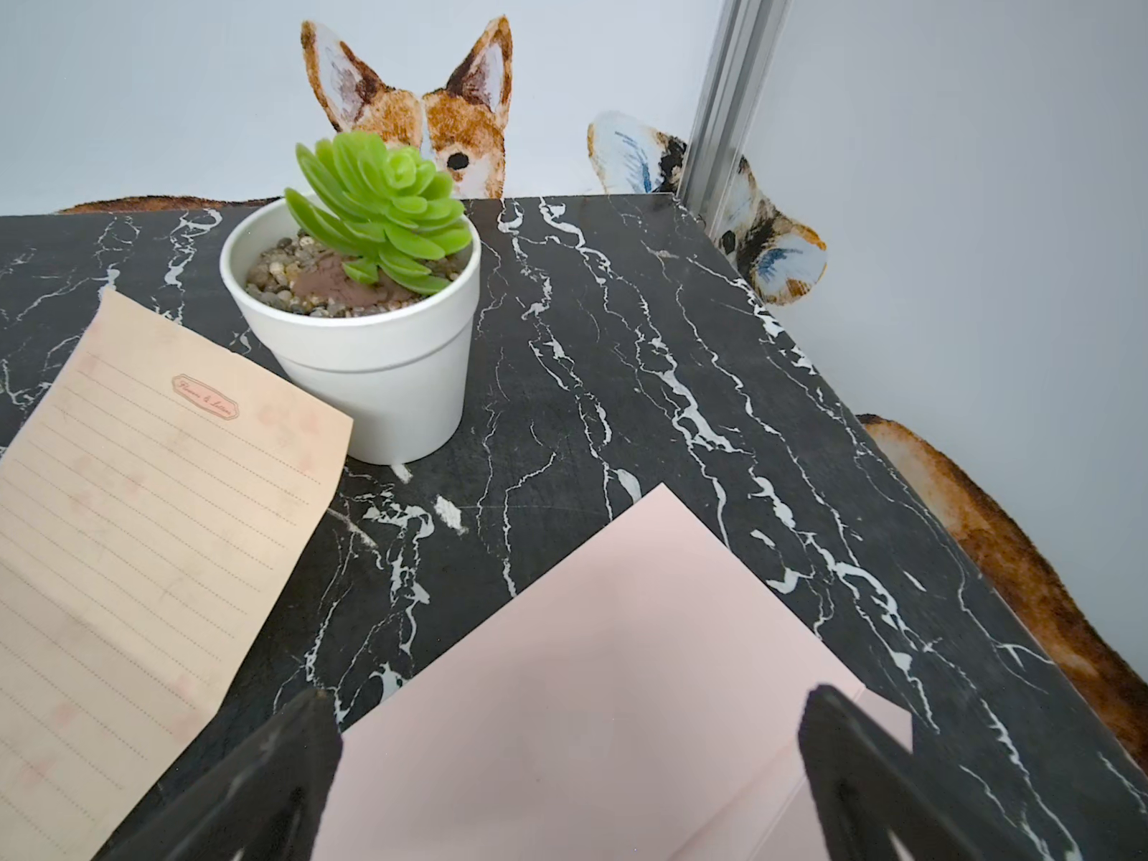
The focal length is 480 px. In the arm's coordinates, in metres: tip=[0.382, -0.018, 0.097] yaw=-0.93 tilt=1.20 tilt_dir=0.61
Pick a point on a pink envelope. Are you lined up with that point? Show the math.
Pink envelope: pixel (574, 656)
Going straight down, the gripper lands at: (549, 786)
Offset right in the image ≈ 0.009 m
Offset up in the image ≈ 0.038 m
Image right, in the arm's axes = (cos(yaw), sin(yaw)) = (cos(-0.93), sin(-0.93)) = (0.598, -0.802)
Image up, in the arm's axes = (-sin(yaw), cos(yaw)) = (0.802, 0.598)
Move = offset right × image right + offset up × image up = 0.009 × (0.598, -0.802) + 0.038 × (0.802, 0.598) = (0.036, 0.016) m
Target = tip + move = (0.382, -0.018) + (0.036, 0.016) = (0.418, -0.002) m
Distance to move = √(0.036² + 0.016²) = 0.039 m
Lined up (within 0.02 m)? 0.039 ≥ 0.02, so no
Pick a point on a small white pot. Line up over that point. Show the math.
Small white pot: pixel (364, 374)
Going straight down, the gripper lands at: (549, 786)
Offset right in the image ≈ -0.073 m
Offset up in the image ≈ 0.103 m
Image right, in the arm's axes = (cos(yaw), sin(yaw)) = (cos(-0.93), sin(-0.93)) = (0.598, -0.802)
Image up, in the arm's axes = (-sin(yaw), cos(yaw)) = (0.802, 0.598)
Move = offset right × image right + offset up × image up = -0.073 × (0.598, -0.802) + 0.103 × (0.802, 0.598) = (0.039, 0.120) m
Target = tip + move = (0.382, -0.018) + (0.039, 0.120) = (0.421, 0.102) m
Distance to move = √(0.039² + 0.120²) = 0.126 m
Lined up before the move (within 0.02 m)? 0.126 ≥ 0.02, so no
